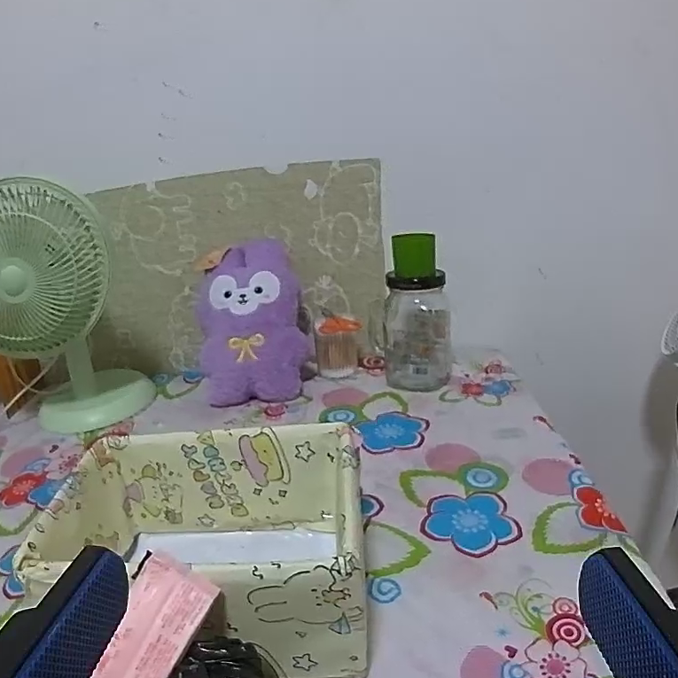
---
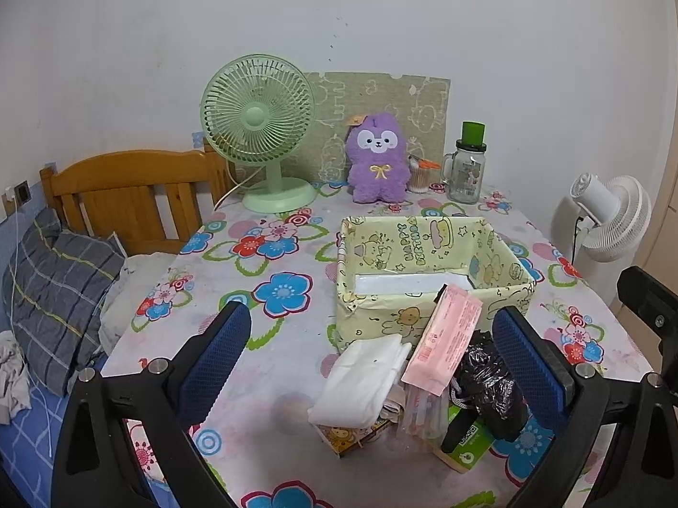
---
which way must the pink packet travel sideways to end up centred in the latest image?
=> left
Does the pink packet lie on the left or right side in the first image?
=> left
